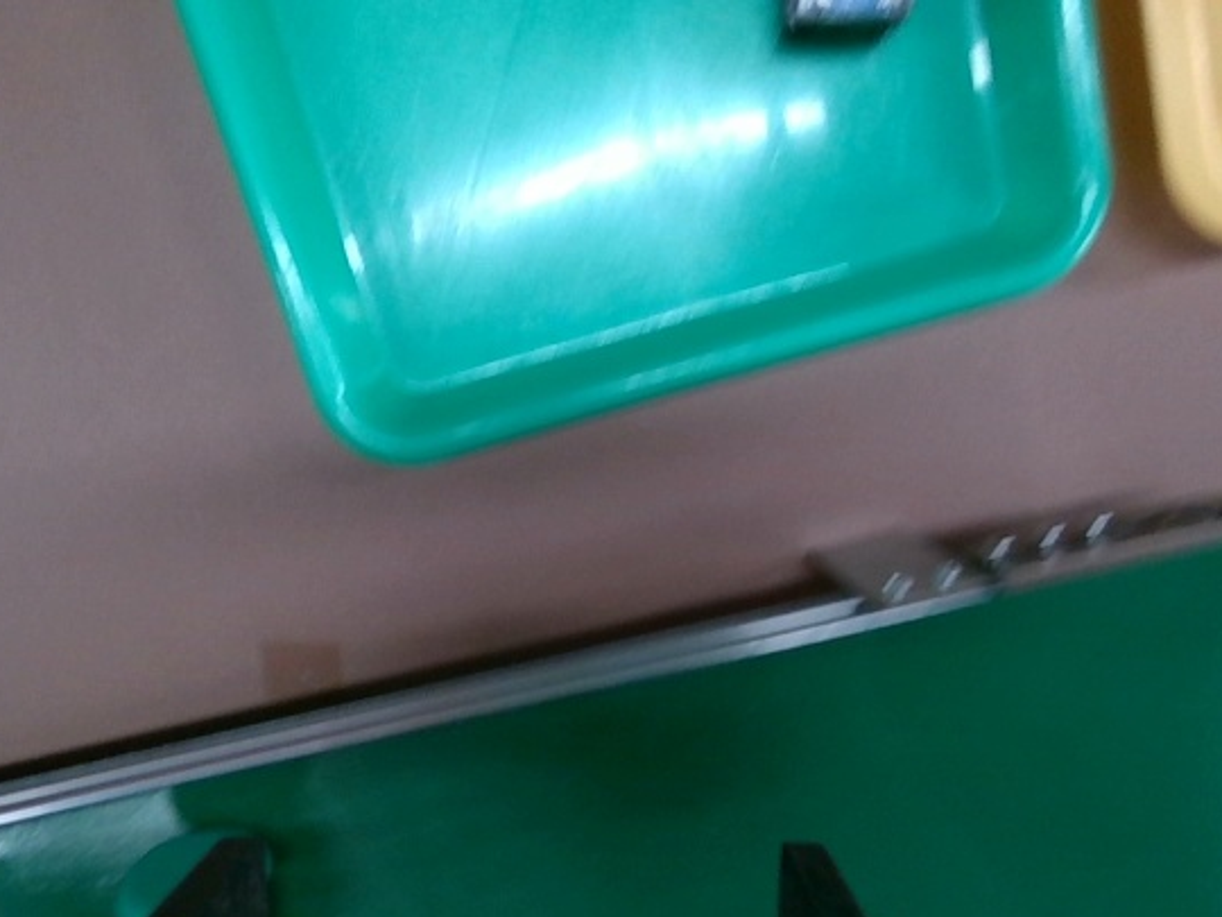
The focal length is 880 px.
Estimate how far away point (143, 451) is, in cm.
30.1
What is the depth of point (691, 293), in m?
0.29
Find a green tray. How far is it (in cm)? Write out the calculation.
Position in the image: (535, 213)
Edges: (259, 230), (1091, 230)
Size in the image = 1091 − 259 = 832 px
Physical size ≈ 25.2 cm
Depth = focal length × physical size ÷ size in the image = 880 × 25.2 ÷ 832 = 26.7 cm
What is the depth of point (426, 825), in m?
0.26
